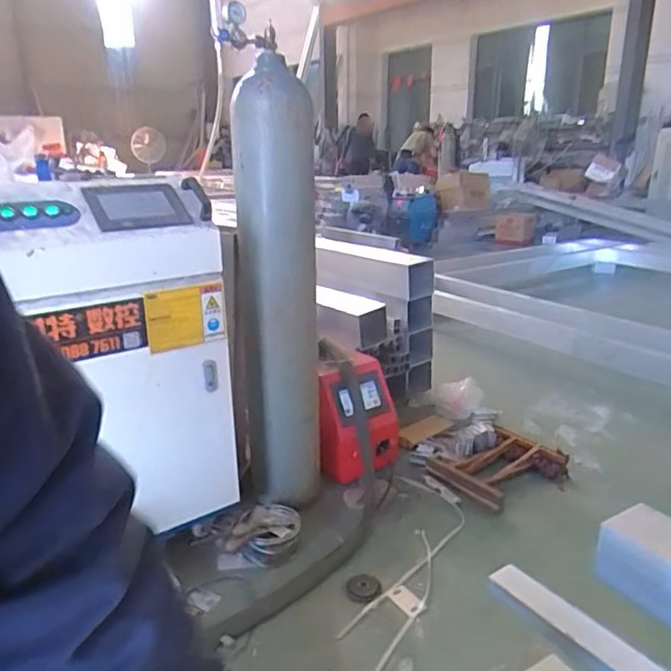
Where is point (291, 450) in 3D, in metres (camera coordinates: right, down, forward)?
(-0.128, 0.337, 1.723)

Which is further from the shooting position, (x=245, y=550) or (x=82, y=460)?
(x=245, y=550)

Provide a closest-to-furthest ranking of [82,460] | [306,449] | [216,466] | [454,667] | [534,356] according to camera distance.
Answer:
[82,460] → [454,667] → [216,466] → [306,449] → [534,356]

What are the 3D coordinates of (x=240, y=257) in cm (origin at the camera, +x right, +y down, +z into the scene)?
(-25.8, -21.1, 159.5)

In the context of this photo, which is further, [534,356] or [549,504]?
[534,356]

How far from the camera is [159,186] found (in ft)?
4.375

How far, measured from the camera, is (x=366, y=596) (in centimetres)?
139.7

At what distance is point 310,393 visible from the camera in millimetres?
1665

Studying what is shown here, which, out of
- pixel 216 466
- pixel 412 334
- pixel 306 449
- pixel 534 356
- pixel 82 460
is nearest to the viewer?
pixel 82 460

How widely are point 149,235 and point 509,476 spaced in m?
1.282

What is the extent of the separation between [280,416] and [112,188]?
0.769 meters

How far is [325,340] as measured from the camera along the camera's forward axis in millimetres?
1955

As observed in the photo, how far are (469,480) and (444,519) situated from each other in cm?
17.3

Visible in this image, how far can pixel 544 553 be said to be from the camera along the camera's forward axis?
1602 mm

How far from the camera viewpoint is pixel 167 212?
1.332 meters

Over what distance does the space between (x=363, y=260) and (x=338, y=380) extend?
0.735 meters

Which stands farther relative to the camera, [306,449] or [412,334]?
[412,334]

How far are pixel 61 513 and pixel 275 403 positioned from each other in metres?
1.386

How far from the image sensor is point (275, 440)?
173.2cm

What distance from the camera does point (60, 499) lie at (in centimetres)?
32.6

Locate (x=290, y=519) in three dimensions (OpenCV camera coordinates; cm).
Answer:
(-11.8, 48.8, 155.7)

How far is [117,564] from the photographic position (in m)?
0.354

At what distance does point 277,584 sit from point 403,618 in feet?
1.064
